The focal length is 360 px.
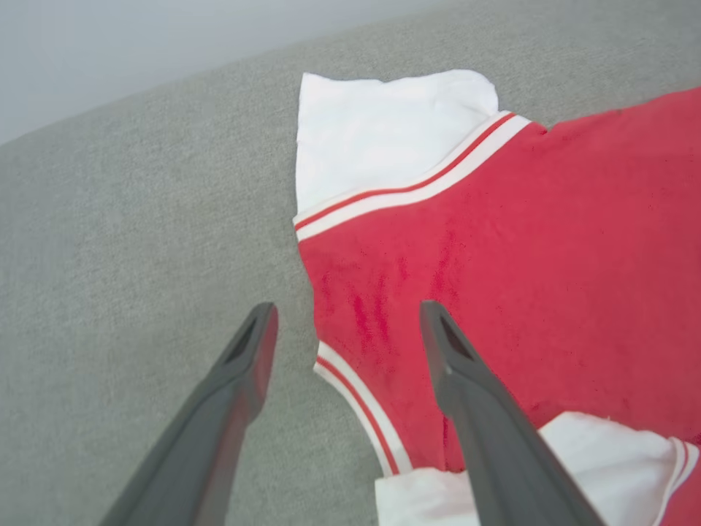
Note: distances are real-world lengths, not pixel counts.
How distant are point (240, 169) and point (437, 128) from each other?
13.5cm

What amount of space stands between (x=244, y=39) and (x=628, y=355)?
0.445m

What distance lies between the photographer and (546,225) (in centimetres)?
21.2

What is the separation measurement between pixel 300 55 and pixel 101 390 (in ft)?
0.893

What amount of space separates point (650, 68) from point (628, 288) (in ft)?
0.564

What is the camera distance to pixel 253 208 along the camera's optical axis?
23.7cm

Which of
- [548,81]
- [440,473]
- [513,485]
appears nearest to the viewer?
[513,485]

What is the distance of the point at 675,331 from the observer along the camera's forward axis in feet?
0.632

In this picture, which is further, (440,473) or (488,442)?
(440,473)

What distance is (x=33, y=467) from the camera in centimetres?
20.3

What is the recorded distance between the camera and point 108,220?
24.6cm

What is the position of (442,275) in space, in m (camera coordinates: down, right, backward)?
(0.007, 0.052, -0.207)

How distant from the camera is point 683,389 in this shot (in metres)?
0.187

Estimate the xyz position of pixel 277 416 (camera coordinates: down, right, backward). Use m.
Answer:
(0.085, -0.041, -0.199)

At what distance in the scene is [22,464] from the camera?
20.4 centimetres

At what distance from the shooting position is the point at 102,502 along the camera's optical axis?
0.194 meters

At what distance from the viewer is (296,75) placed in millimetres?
271

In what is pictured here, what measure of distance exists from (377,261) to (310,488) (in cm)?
12.7

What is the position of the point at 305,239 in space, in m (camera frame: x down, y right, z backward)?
(-0.014, -0.028, -0.221)

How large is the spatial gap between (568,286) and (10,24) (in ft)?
1.630

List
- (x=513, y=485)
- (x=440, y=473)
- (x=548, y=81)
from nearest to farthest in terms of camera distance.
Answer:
(x=513, y=485), (x=440, y=473), (x=548, y=81)

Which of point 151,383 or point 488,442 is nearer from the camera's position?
point 488,442

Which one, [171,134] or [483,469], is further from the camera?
[171,134]
